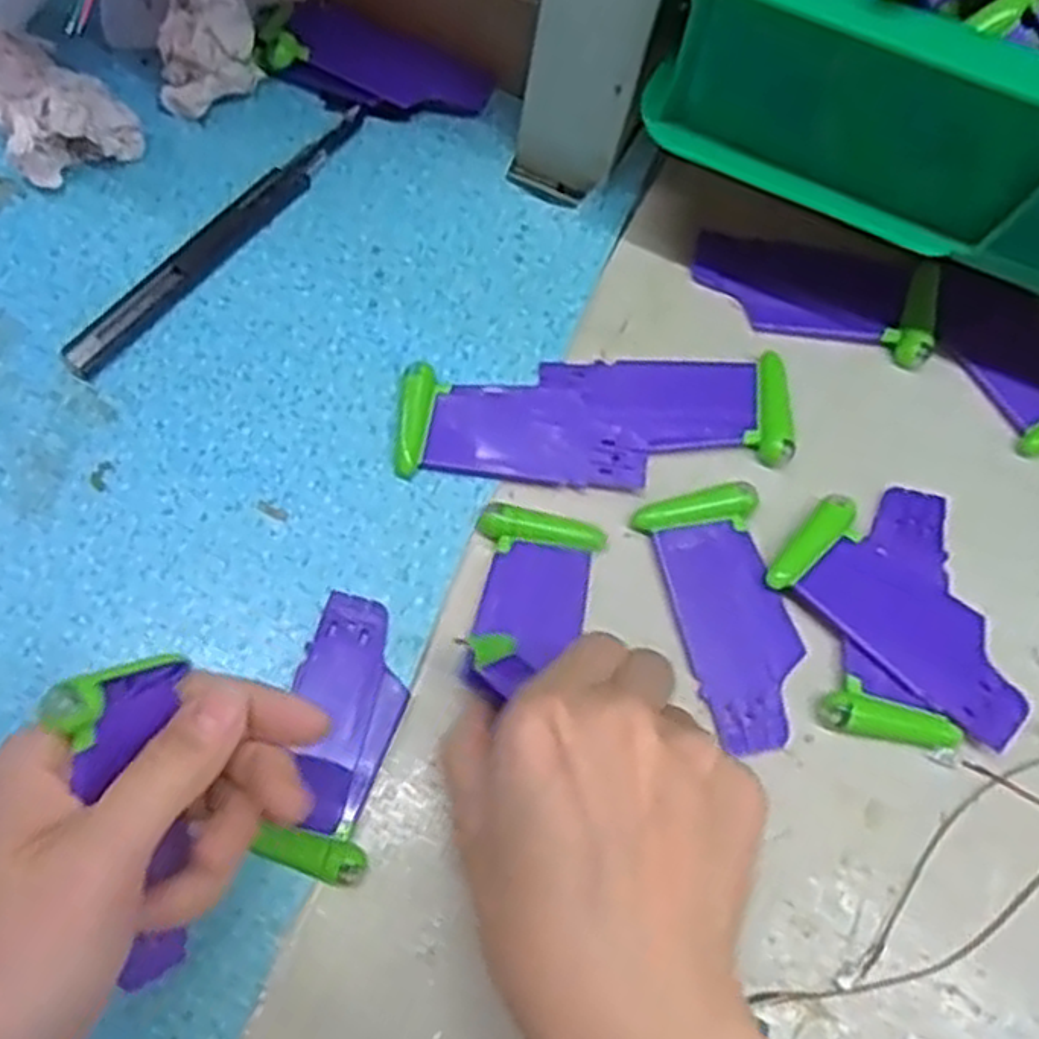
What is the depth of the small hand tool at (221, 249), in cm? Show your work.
Opposite edges: (69, 370), (365, 114)
Physical size parallel to the image plane ~ 15.9 cm
Size in pixels = sqrt((365 - 69)**2 + (370 - 114)**2) = 391 px
Focal length ~ 1020 px
Distance from the camera = focal length * physical size / size in pixels = 1020 * 15.9 / 391 = 41.5 cm
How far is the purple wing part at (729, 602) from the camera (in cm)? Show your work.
Opposite edges: (690, 491), (771, 752)
Physical size parallel to the image plane ~ 9.4 cm
Size in pixels = sqrt((771 - 690)**2 + (752 - 491)**2) = 273 px
Distance from the camera = focal length * physical size / size in pixels = 1020 * 9.4 / 273 = 35.1 cm
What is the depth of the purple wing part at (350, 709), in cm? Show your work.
Opposite edges: (373, 601), (305, 874)
Physical size parallel to the image plane ~ 9.3 cm
Size in pixels = sqrt((373 - 305)**2 + (874 - 601)**2) = 281 px
Distance from the camera = focal length * physical size / size in pixels = 1020 * 9.3 / 281 = 33.8 cm
